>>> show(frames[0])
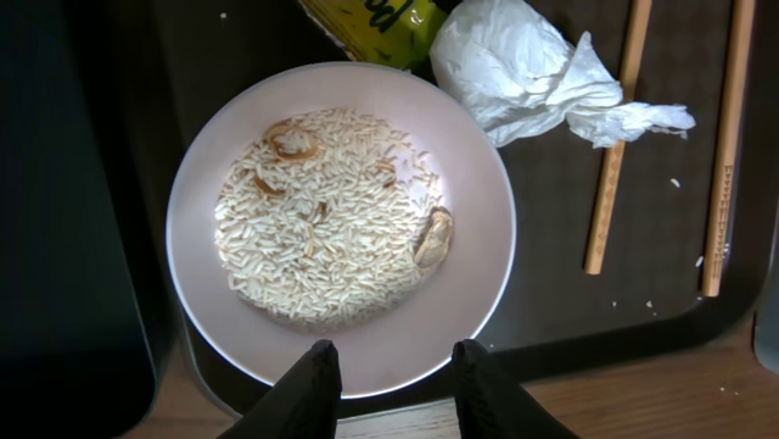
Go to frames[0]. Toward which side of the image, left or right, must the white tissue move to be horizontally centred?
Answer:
left
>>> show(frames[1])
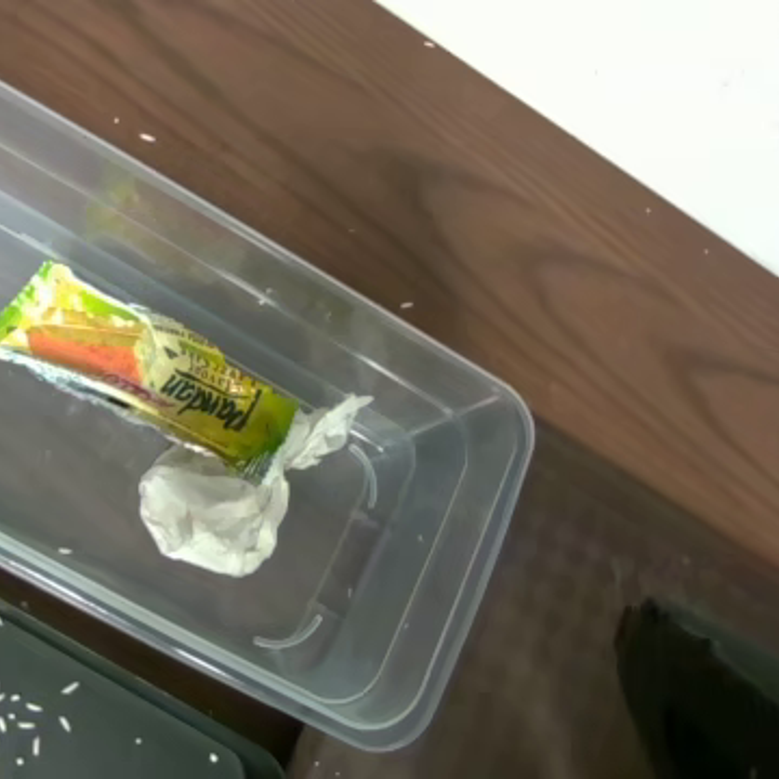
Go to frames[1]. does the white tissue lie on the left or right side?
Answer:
left
